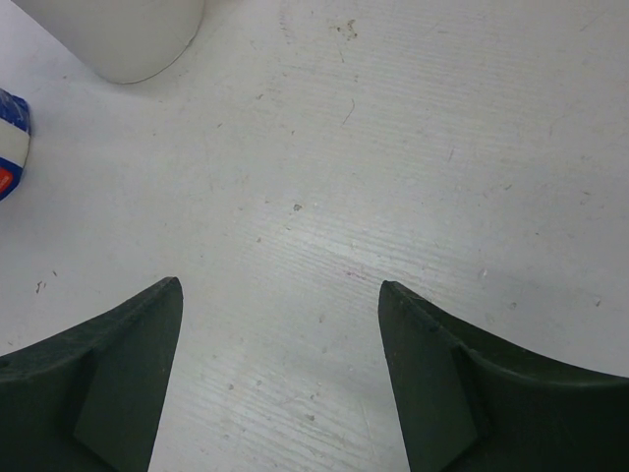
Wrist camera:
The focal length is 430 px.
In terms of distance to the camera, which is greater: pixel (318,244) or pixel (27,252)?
Pixel (27,252).
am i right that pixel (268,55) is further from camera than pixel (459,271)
Yep.
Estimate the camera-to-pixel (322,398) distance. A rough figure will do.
Roughly 24cm.
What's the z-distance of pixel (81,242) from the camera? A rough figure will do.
Roughly 30cm.
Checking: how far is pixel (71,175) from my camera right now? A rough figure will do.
Roughly 32cm.
